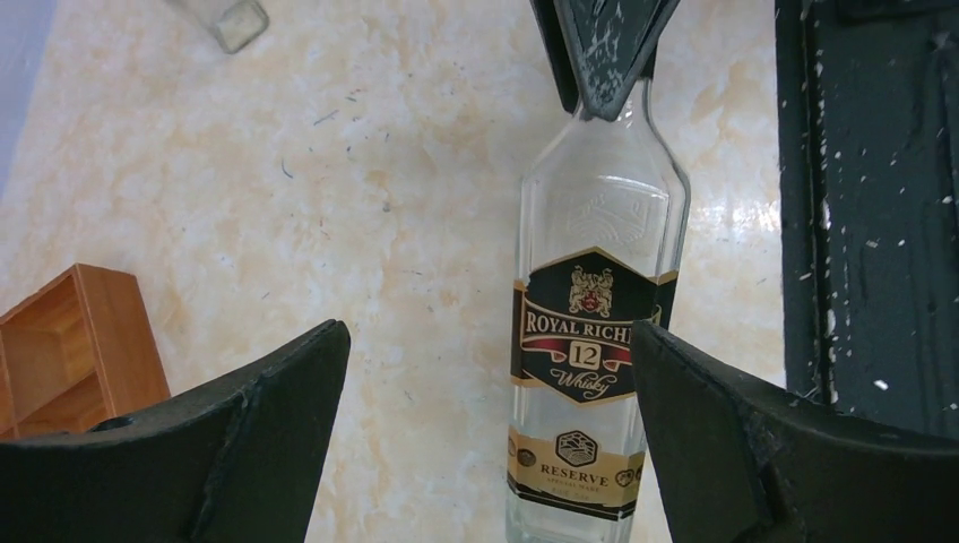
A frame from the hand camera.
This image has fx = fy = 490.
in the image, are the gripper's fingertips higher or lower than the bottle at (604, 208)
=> Lower
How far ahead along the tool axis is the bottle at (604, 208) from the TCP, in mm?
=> Approximately 49 mm
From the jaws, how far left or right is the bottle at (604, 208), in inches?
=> 1.6 in to the right
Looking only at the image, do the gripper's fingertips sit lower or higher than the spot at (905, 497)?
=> Higher
